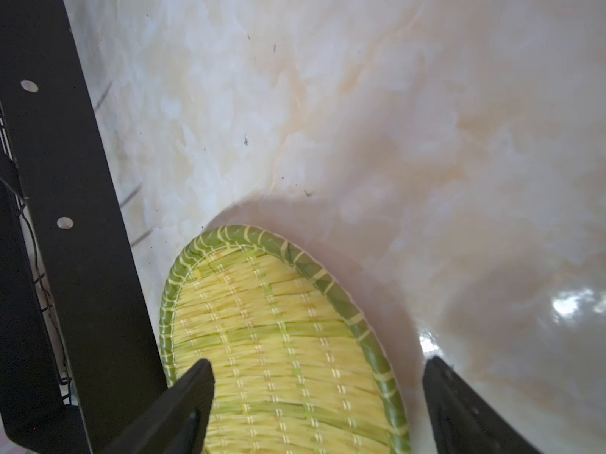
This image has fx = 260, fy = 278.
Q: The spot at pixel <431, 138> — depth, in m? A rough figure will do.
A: 0.10 m
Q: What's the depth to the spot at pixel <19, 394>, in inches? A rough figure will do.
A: 14 in
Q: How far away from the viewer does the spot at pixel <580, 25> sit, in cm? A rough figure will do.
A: 7 cm
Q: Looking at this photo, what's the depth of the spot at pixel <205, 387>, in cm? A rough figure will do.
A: 9 cm
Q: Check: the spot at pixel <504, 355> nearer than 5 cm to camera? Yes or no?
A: No
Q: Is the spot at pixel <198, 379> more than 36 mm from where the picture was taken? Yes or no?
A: Yes
